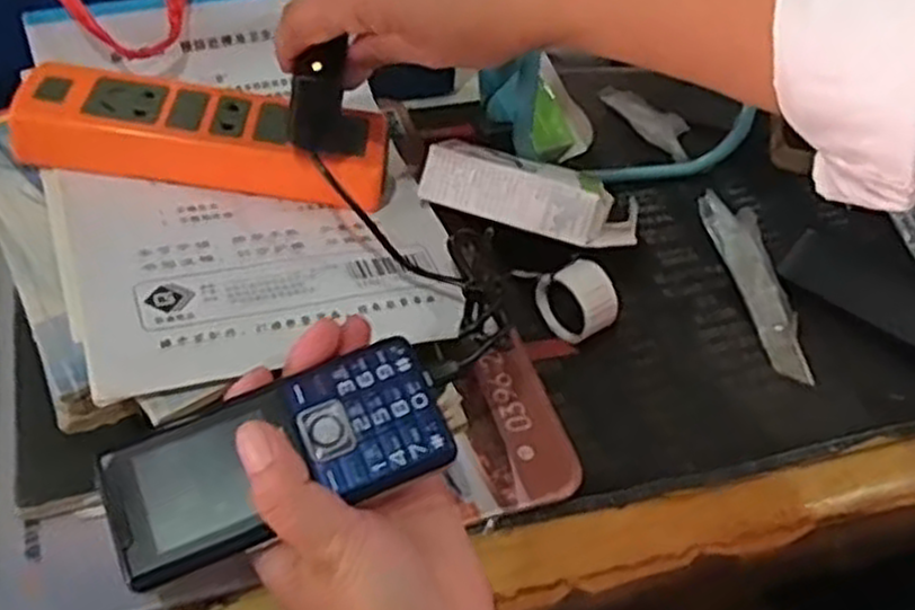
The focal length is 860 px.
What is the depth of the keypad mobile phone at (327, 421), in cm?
32.6
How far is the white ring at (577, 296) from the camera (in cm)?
44.2
